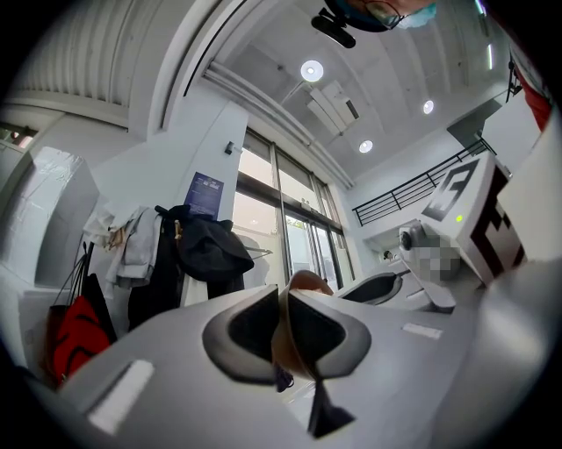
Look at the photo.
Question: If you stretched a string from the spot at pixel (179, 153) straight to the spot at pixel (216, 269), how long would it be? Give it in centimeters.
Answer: 127.9 cm

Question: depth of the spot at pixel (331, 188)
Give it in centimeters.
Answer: 489.6 cm

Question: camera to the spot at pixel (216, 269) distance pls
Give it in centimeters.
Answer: 52.3 cm

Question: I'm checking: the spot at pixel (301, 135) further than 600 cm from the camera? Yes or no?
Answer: No

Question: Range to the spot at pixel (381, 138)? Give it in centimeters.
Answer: 407.1 cm

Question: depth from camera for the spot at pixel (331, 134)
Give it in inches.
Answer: 153.8 in

